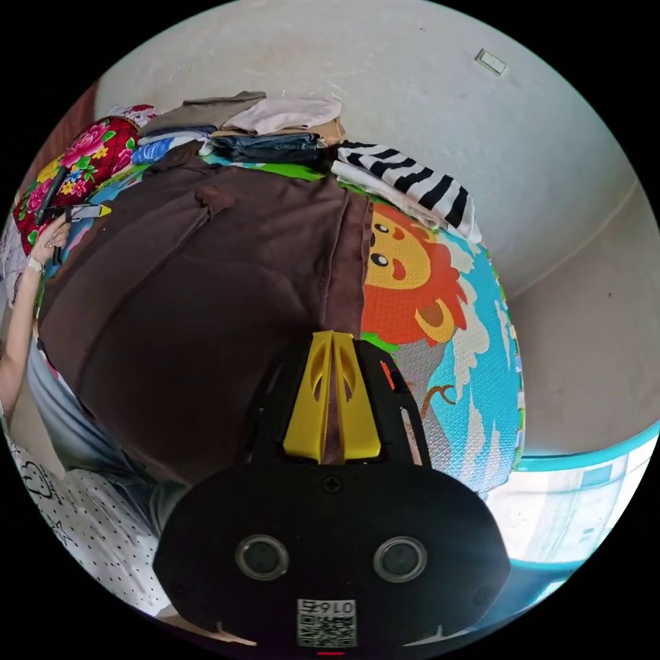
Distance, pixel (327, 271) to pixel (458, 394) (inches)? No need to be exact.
13in.
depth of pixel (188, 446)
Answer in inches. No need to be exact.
8in.
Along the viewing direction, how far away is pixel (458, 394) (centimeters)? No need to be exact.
32cm.
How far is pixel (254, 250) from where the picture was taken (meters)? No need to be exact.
0.33m.
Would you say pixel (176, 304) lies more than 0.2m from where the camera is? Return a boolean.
True
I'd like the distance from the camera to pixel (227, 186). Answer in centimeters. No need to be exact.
40cm.
